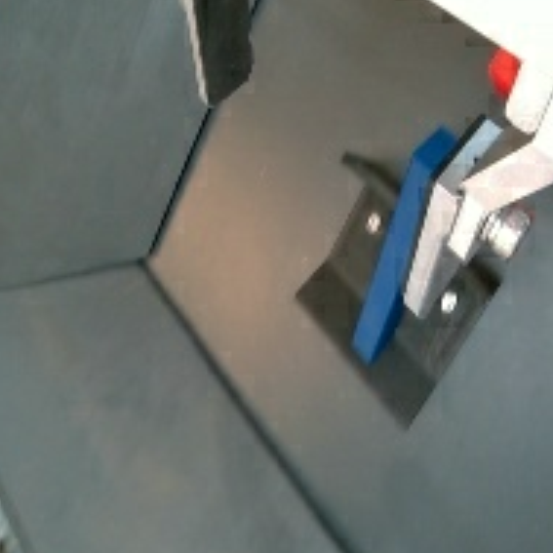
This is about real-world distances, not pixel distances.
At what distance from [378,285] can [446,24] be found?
0.17 meters

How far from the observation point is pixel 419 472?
0.38 metres

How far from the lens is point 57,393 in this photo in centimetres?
46.8

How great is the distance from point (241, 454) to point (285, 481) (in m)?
0.05

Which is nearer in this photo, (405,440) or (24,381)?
(405,440)

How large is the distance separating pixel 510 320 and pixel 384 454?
13.5cm

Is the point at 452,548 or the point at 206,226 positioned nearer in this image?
the point at 452,548

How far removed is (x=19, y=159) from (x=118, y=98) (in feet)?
0.37

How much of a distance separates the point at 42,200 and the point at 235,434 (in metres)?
0.27

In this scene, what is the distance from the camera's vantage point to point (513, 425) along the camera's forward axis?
0.34m

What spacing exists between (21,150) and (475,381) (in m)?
0.45

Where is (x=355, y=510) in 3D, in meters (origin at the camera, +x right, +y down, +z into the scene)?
(0.071, 0.158, 0.411)

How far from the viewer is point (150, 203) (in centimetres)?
49.1

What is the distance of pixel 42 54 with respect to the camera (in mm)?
423

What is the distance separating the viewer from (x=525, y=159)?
81 millimetres

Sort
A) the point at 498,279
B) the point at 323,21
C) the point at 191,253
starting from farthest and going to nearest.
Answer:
1. the point at 191,253
2. the point at 323,21
3. the point at 498,279

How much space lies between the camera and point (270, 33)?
42.1 cm

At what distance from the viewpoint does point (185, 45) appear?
1.411 ft

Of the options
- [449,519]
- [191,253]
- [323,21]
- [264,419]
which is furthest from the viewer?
[191,253]

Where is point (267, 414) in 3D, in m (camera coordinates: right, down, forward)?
(-0.008, 0.101, 0.453)

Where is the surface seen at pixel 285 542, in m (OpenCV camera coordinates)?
(0.008, 0.179, 0.414)

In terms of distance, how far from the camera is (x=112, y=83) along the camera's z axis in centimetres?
43.9

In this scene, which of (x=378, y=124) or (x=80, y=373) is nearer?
(x=378, y=124)
